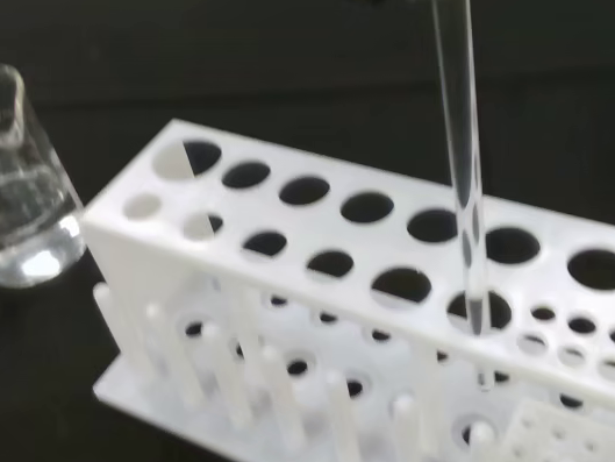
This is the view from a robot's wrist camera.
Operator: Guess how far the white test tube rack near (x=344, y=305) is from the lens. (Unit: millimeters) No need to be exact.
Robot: 244 mm
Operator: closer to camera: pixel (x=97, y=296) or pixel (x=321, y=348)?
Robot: pixel (x=97, y=296)
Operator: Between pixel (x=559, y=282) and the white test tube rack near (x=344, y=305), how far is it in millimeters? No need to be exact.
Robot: 73 mm
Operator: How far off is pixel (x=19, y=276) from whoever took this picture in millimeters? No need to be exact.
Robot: 393 mm
